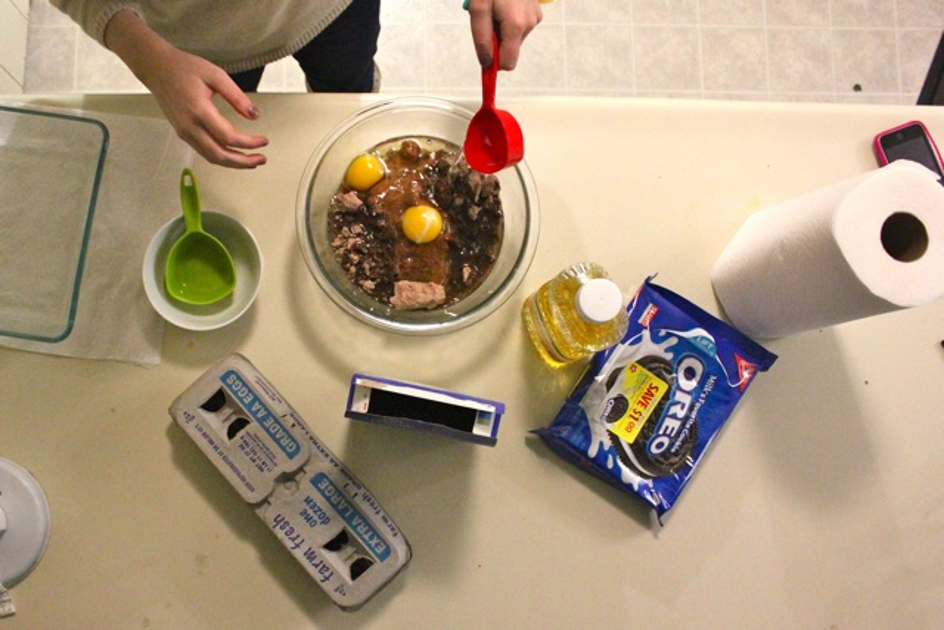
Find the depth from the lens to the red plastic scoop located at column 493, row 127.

87.3 centimetres

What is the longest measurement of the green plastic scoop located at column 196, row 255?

14.0 centimetres

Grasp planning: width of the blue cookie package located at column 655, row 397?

14.7 centimetres

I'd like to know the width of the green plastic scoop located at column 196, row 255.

6.4 centimetres

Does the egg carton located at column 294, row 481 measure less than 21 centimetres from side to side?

yes

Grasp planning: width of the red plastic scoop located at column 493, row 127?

5.3 centimetres

